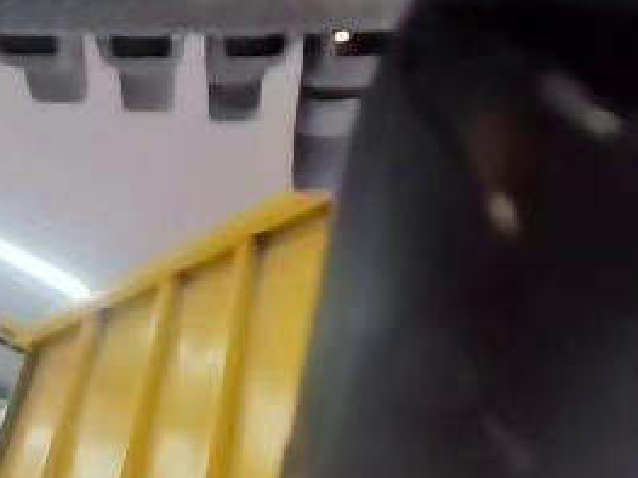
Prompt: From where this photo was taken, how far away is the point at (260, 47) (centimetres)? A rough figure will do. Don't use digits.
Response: ten centimetres

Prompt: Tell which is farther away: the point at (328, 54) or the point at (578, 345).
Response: the point at (328, 54)

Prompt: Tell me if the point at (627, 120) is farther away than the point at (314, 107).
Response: no

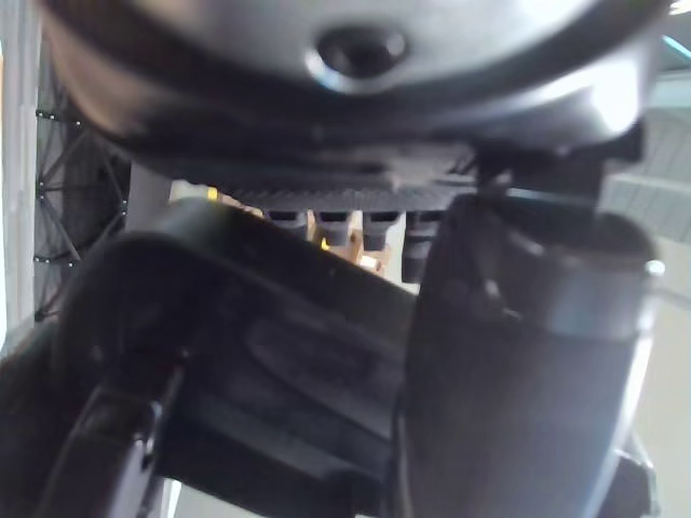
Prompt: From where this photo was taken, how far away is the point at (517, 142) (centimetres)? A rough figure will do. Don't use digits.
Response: four centimetres

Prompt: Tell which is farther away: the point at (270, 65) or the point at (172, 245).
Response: the point at (172, 245)

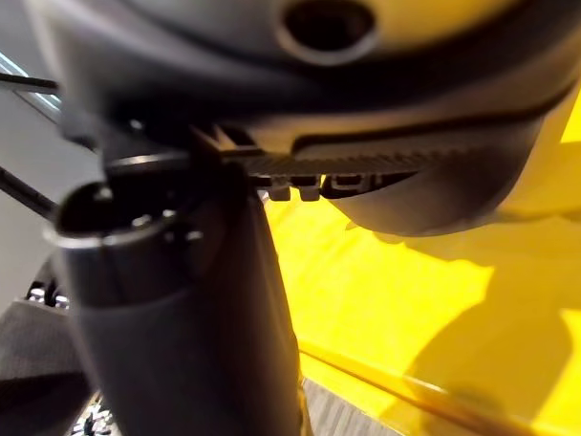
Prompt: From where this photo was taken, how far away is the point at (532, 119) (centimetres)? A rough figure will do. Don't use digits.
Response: six centimetres

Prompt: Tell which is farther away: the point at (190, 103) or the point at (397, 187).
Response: the point at (397, 187)

